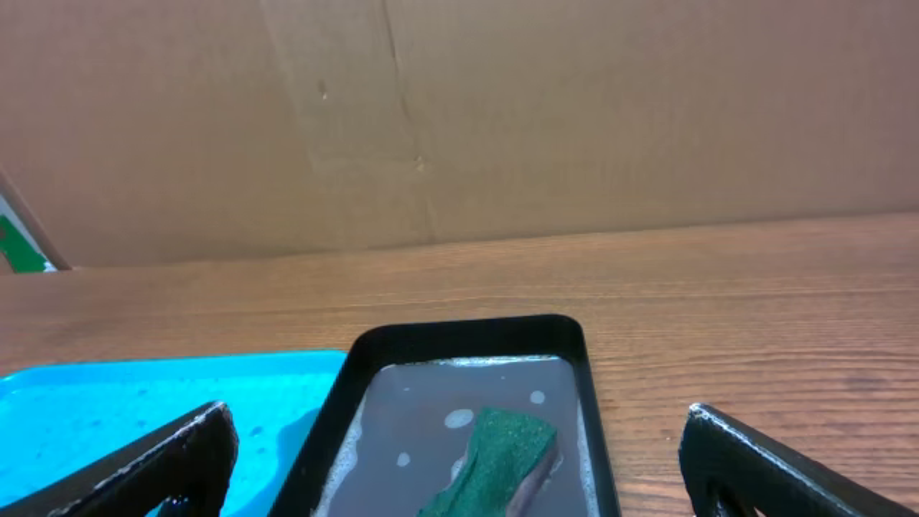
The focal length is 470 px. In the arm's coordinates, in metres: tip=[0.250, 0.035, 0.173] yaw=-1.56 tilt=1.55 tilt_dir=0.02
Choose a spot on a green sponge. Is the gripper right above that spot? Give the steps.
Green sponge: at (511, 450)
Going straight down, the gripper lands: below the picture
Offset right in the picture ≈ 0.009 m
Offset up in the picture ≈ 0.145 m
Picture right, in the arm's axes = (cos(yaw), sin(yaw)) = (cos(-1.56), sin(-1.56)) = (0.011, -1.000)
Picture up, in the arm's axes = (-sin(yaw), cos(yaw)) = (1.000, 0.011)
Move = offset right * picture right + offset up * picture up = 0.009 * (0.011, -1.000) + 0.145 * (1.000, 0.011) = (0.145, -0.007) m
Goal = tip + move = (0.250, 0.035) + (0.145, -0.007) = (0.395, 0.028) m
Length of the move = sqrt(0.145^2 + (-0.007)^2) = 0.145 m
Lined up (within 0.02 m)? 0.145 >= 0.02, so no
